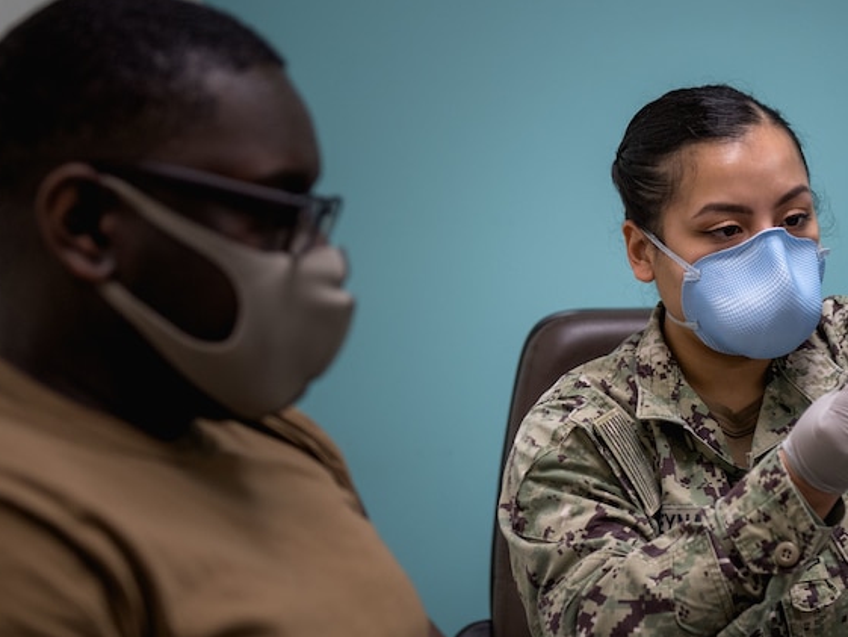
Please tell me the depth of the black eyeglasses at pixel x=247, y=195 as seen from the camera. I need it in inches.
about 40.2 inches
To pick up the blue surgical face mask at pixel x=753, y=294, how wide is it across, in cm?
about 12.4 centimeters
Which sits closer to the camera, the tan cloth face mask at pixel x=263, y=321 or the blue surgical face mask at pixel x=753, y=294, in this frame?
the tan cloth face mask
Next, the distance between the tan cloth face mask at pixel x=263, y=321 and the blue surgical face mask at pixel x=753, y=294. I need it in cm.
about 58.2 centimeters
